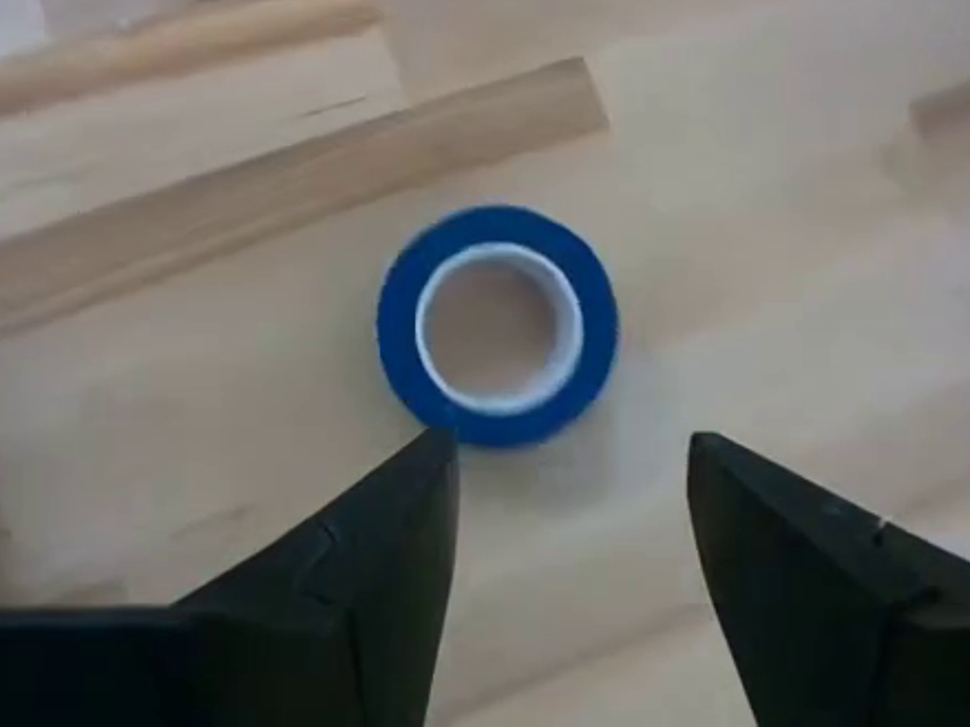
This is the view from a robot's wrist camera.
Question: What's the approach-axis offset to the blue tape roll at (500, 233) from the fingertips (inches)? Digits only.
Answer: 4.1

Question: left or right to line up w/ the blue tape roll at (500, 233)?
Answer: left

